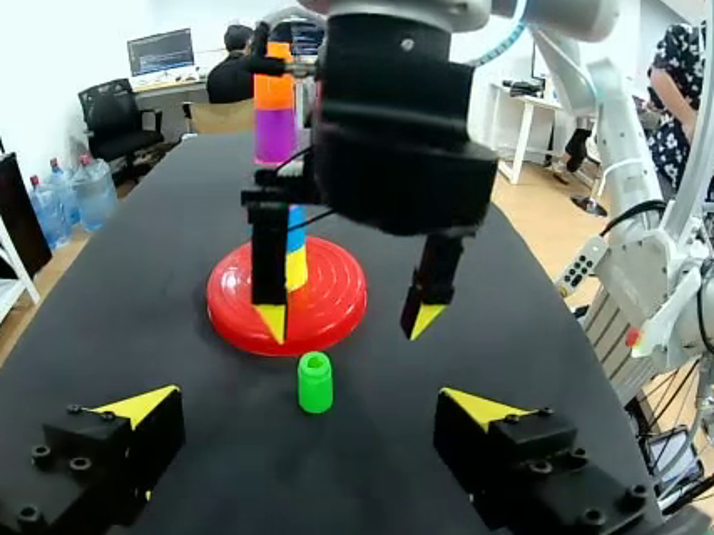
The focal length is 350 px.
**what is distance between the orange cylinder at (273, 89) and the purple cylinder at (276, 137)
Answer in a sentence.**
The Euclidean distance from the orange cylinder at (273, 89) to the purple cylinder at (276, 137) measures 4.0 cm.

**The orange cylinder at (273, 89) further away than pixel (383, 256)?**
no

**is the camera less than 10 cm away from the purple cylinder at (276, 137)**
no

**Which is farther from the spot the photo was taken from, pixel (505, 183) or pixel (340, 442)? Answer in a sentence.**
From the camera's viewpoint, the farther of pixel (505, 183) and pixel (340, 442) is pixel (505, 183).

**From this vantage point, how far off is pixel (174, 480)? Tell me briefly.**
The range from the camera to pixel (174, 480) is 20.2 cm.

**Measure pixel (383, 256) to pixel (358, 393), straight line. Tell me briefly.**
The estimated distance from pixel (358, 393) to pixel (383, 256) is 20.5 cm.

